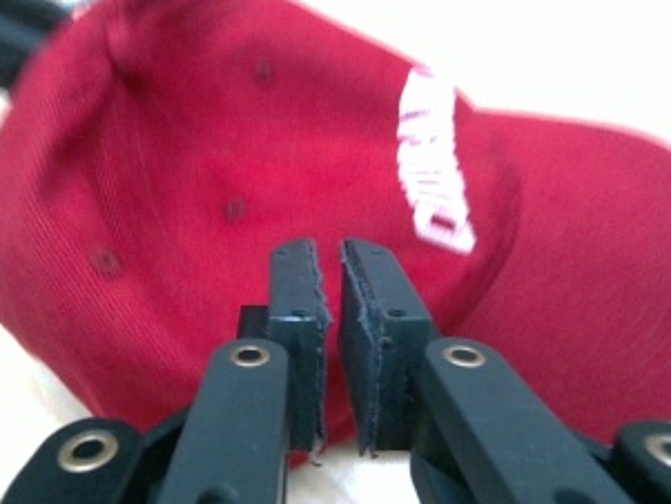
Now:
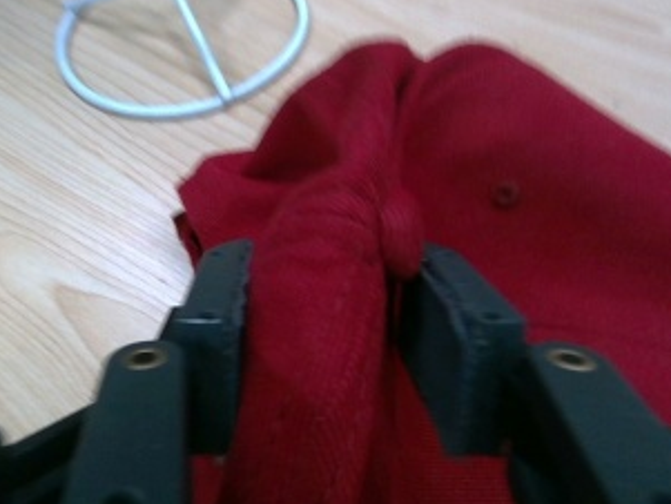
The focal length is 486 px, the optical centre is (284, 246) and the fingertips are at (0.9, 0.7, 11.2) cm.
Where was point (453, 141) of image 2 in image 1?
[222, 44]
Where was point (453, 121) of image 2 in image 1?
[221, 30]
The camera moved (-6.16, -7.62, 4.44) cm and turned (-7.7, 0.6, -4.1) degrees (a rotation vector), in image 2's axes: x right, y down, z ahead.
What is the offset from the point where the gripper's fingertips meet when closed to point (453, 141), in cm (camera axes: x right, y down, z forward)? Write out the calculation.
Same point in image 1: (222, 44)
Lens distortion: small
Corrected for the turn = (222, 44) rotated by (7.7, -0.6, 4.1) degrees = (230, -42)
Shift in x = 230 - 453 = -223 px
Pixels from centre = 230 - 284 = -54 px
Depth = (focal length * move right - pixels from centre * move ahead) / shift = (486 * (-6.16) - (-54) * 4.44) / (-223) = (-2993.76 - (-239.76)) / (-223) = -2754 / (-223) = 12.3 cm
Right of the camera = (x - centre x) * depth / focal length = (453 - 284) * 12.3 / 486 = 4.3 cm
Down from the camera = (y - centre y) * depth / focal length = (141 - 246) * 12.3 / 486 = -2.7 cm
From the fingertips = (right, down, depth) - fingertips = (4.3, -2.7, 12.3) - (0.9, 0.7, 11.2) = (3.4, -3.4, 1.1) cm
Between the fingers? no
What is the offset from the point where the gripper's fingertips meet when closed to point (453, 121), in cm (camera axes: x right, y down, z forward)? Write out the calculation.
Same point in image 1: (221, 30)
Lens distortion: small
Corrected for the turn = (221, 30) rotated by (7.7, -0.6, 4.1) degrees = (230, -59)
Shift in x = 230 - 453 = -223 px
Pixels from centre = 230 - 284 = -54 px
Depth = (focal length * move right - pixels from centre * move ahead) / shift = (486 * (-6.16) - (-54) * 4.44) / (-223) = (-2993.76 - (-239.76)) / (-223) = -2754 / (-223) = 12.3 cm
Right of the camera = (x - centre x) * depth / focal length = (453 - 284) * 12.3 / 486 = 4.3 cm
Down from the camera = (y - centre y) * depth / focal length = (121 - 246) * 12.3 / 486 = -3.2 cm
From the fingertips = (right, down, depth) - fingertips = (4.3, -3.2, 12.3) - (0.9, 0.7, 11.2) = (3.4, -3.9, 1.1) cm
Between the fingers? no
